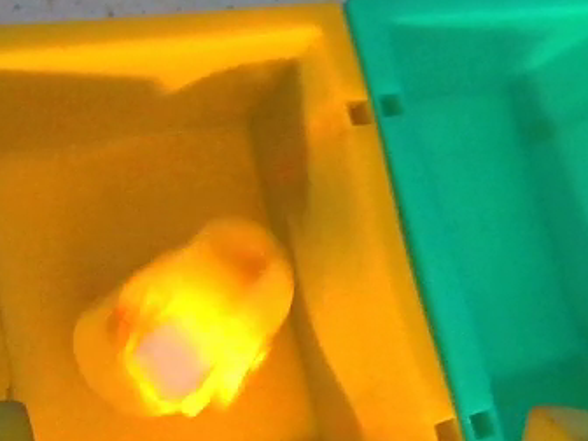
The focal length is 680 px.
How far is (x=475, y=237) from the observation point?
282 millimetres

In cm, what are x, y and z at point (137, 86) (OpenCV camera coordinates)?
(-4.6, -3.9, 19.5)

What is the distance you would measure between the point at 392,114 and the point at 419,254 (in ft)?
0.131

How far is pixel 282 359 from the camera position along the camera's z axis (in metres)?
0.246

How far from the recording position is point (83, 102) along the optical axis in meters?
0.195

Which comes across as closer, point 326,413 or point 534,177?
point 326,413

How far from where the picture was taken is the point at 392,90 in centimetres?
19.4

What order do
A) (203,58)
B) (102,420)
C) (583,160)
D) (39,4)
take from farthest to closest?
(583,160) → (39,4) → (102,420) → (203,58)

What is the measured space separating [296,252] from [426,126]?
0.311 ft

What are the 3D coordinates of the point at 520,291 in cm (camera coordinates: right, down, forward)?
(9.3, 2.9, 28.5)

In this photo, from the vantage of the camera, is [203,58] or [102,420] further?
[102,420]

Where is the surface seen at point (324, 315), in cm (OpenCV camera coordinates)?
(1.0, 3.1, 22.2)

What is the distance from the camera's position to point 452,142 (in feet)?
0.944

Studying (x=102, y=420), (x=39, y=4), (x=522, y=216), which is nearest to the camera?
(x=102, y=420)

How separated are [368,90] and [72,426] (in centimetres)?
14.1

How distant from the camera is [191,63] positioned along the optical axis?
0.617 feet

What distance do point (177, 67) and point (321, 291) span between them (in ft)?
0.275

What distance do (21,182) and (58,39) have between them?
7.8 centimetres

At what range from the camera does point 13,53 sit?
161 millimetres

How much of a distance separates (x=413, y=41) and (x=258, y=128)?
6.5 centimetres

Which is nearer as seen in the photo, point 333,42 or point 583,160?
point 333,42

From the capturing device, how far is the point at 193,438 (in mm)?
231

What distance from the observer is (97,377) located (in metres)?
0.223
